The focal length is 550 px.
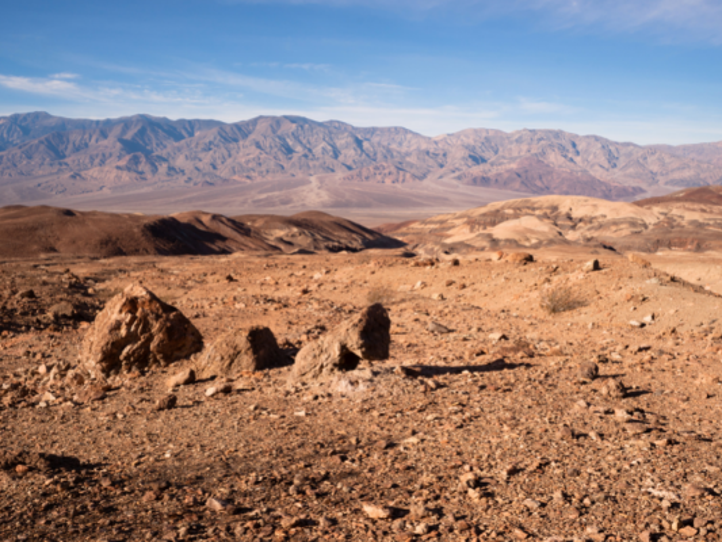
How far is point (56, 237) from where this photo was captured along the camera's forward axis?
53.3m

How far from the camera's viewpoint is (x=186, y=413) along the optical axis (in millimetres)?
6619

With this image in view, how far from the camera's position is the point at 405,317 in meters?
13.2

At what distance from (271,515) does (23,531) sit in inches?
69.8

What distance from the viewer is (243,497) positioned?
4390 mm

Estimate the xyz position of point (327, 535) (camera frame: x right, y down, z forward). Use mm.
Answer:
(-240, 1869, 3847)

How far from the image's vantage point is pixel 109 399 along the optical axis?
24.6 ft

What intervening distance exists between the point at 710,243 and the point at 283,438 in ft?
277

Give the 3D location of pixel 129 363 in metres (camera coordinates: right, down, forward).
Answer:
(-3.73, 1.50, 8.68)

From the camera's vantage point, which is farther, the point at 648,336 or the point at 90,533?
the point at 648,336

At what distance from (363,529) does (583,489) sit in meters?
1.83

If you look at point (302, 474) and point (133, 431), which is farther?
point (133, 431)

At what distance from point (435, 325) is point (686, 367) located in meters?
4.61

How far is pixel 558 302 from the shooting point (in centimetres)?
1364

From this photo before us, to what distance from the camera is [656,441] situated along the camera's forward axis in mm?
5250

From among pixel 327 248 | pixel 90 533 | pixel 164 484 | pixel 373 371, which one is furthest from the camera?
pixel 327 248

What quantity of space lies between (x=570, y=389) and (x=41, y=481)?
586cm

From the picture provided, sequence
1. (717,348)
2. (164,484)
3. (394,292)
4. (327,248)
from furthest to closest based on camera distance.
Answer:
(327,248) → (394,292) → (717,348) → (164,484)

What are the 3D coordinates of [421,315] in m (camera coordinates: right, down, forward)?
(1.48, 1.08, 13.37)

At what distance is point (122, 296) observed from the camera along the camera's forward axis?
8.89 m

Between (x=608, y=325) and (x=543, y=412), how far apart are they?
267 inches

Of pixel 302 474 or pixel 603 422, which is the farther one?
pixel 603 422

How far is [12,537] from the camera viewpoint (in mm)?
3782
